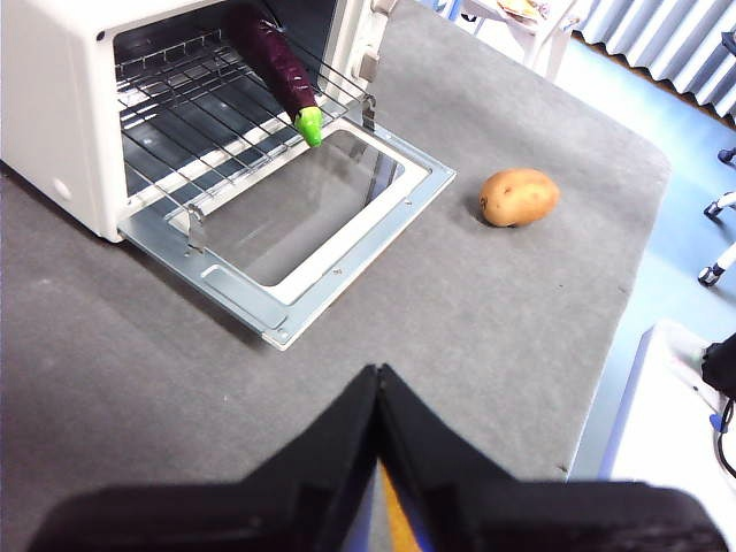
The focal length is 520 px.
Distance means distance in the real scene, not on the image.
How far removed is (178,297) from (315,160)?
0.752 feet

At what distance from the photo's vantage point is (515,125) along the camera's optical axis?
74.0 centimetres

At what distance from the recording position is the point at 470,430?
0.423 metres

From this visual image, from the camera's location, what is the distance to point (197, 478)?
34.5cm

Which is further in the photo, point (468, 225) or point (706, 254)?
point (706, 254)

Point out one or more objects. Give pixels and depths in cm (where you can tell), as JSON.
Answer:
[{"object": "lowered glass door", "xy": [301, 221]}, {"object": "brown potato", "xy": [520, 196], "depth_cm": 55.7}]

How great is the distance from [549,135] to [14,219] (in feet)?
2.132

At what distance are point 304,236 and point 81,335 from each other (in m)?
0.206

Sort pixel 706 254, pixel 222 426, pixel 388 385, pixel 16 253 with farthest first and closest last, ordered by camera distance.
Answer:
pixel 706 254 > pixel 16 253 > pixel 222 426 > pixel 388 385

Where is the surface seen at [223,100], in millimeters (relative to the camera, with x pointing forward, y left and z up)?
(552, 161, 186)

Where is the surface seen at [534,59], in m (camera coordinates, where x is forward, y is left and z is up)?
(1.852, -0.555, 0.768)

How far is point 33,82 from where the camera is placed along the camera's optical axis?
0.322 metres

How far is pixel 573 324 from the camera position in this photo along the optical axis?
530 millimetres

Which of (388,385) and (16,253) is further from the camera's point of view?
(16,253)

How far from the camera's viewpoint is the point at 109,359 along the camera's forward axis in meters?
0.376

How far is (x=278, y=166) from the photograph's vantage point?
49.6cm

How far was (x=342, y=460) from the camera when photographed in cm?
8.5

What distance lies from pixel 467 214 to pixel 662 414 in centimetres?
27.6
